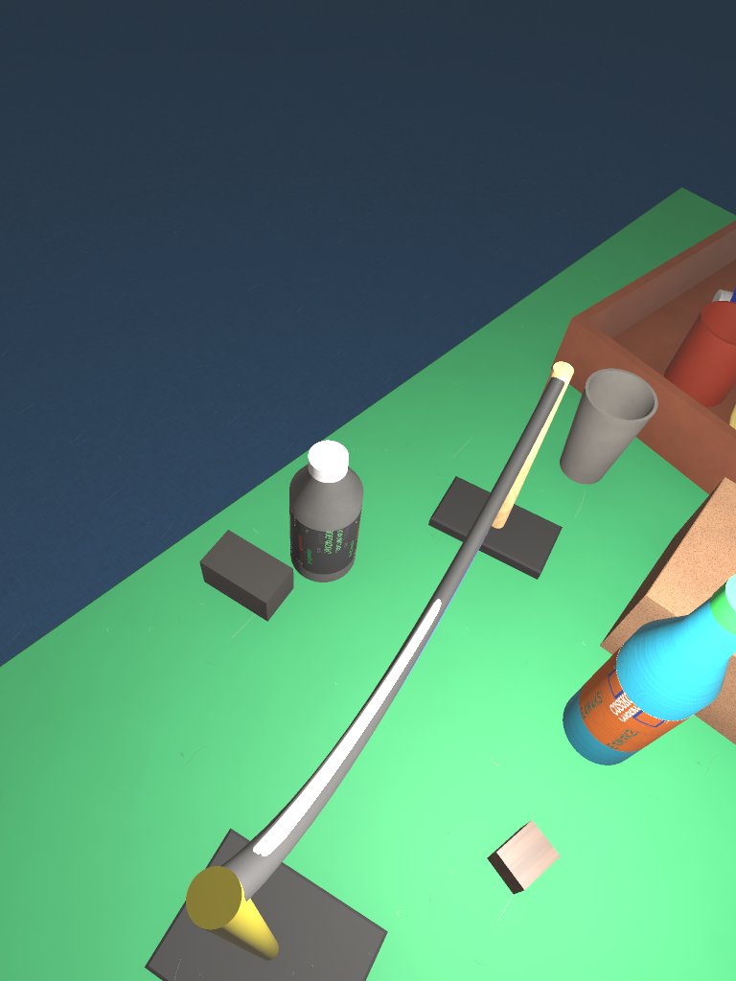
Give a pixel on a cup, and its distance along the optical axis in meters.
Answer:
(603,430), 0.622 meters

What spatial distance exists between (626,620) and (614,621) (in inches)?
2.50

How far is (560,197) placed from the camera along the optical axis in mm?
2107

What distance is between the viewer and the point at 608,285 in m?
0.885

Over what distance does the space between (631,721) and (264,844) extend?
1.138 feet

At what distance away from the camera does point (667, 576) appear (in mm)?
527

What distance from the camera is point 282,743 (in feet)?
1.734

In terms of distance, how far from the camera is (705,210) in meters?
1.006

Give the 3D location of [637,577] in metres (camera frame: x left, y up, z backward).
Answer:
(-0.249, -0.080, -0.640)

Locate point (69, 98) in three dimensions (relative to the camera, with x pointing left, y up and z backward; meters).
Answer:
(0.951, 1.250, -2.206)

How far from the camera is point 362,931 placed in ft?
1.478

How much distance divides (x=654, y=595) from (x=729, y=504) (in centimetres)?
12.2

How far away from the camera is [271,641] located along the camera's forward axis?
57.5cm

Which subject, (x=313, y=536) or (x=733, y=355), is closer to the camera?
(x=313, y=536)

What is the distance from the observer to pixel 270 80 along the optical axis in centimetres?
237.8

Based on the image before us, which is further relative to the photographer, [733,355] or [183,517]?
[183,517]

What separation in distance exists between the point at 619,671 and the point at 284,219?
1.758m

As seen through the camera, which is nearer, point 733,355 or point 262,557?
point 262,557
